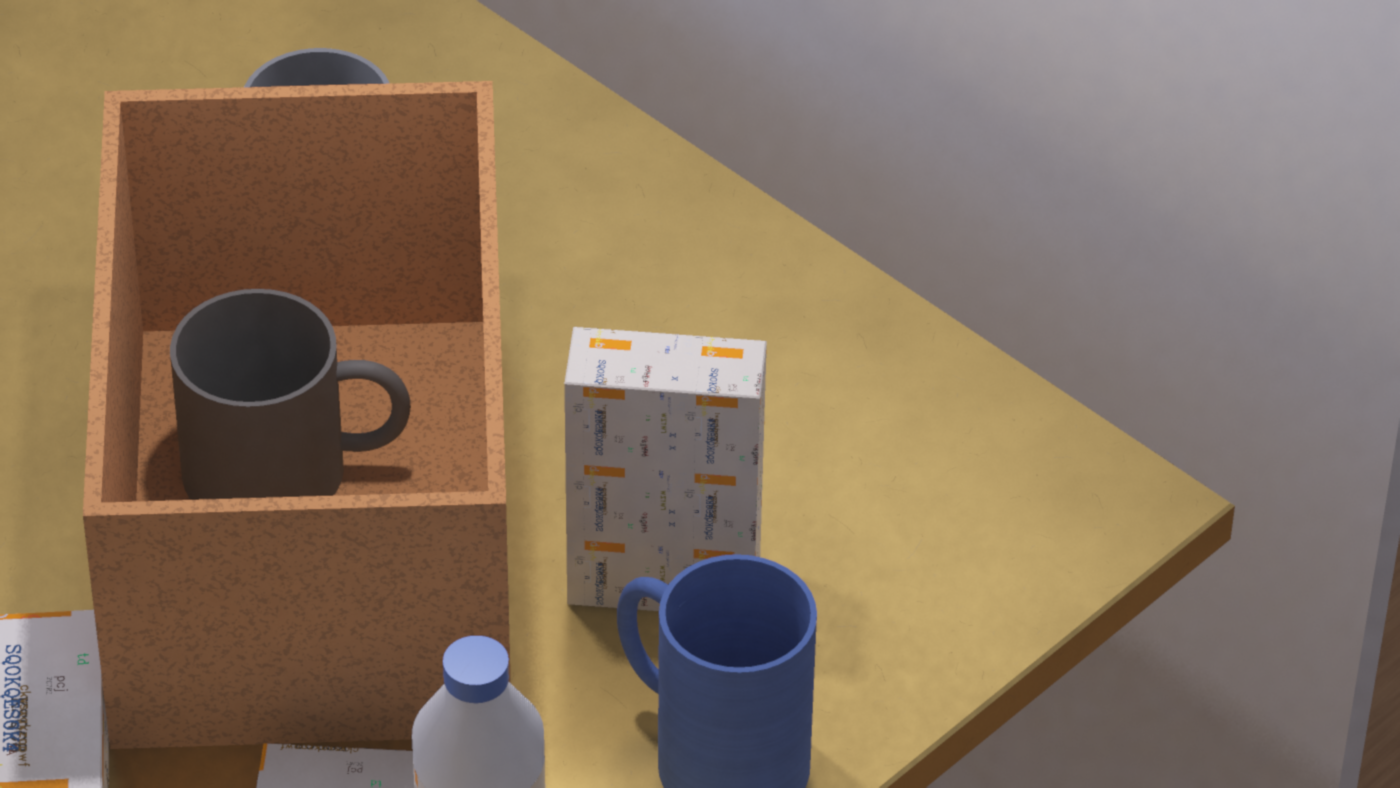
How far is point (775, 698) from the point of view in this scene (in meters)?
2.309

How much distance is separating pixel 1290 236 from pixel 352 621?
1.903 feet

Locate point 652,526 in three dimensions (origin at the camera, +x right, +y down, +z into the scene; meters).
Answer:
(-0.024, 0.067, 2.422)

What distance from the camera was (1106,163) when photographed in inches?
105.22

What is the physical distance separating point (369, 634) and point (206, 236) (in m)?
0.304

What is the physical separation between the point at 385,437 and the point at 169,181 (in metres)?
0.177

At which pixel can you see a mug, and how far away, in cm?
(729,672), 228.9 cm

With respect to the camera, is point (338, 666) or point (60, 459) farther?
point (60, 459)

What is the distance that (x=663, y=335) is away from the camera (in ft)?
7.801

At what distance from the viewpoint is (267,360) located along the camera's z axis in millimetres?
2528

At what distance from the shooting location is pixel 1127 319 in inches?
107.65

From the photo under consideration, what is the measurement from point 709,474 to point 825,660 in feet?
0.409

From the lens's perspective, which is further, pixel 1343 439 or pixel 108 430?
pixel 1343 439

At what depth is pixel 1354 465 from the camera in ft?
8.708

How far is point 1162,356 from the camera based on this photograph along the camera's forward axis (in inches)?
107.43

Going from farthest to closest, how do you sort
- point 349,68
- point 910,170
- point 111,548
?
point 910,170 → point 349,68 → point 111,548

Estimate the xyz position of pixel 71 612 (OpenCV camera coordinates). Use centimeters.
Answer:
(-31.4, 10.9, 240.9)

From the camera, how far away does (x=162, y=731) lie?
2.391m
